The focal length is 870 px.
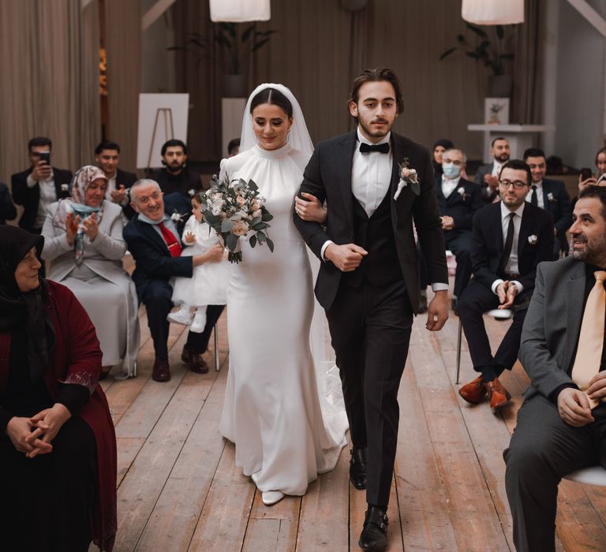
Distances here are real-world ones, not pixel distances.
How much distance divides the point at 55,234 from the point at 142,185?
1.97 ft

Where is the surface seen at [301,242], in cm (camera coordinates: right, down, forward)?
(-1, -14, 370)

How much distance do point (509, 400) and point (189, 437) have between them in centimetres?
175

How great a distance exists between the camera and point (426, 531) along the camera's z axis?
132 inches

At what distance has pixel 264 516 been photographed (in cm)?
349

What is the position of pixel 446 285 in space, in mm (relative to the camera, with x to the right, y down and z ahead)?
(561, 39, 3400)

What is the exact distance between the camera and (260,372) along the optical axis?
146 inches

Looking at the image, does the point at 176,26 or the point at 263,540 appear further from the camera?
the point at 176,26

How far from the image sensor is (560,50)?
13719mm

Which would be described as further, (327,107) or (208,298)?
(327,107)

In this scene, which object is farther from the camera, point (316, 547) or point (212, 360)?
point (212, 360)

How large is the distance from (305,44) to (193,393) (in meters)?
11.0

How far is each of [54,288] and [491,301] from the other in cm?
279

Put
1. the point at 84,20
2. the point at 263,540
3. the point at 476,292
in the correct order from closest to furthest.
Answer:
the point at 263,540, the point at 476,292, the point at 84,20

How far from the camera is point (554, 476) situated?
2791 mm

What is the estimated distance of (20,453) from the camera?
282 cm

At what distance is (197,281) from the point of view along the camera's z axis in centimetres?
536

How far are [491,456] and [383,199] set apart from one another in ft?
4.96

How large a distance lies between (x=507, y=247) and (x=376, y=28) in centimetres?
1070

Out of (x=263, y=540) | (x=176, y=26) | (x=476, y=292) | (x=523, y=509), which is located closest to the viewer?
(x=523, y=509)

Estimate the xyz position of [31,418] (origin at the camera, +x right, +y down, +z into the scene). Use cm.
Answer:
(-88, 46, 281)

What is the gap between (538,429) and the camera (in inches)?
114

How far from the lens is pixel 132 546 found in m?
3.25
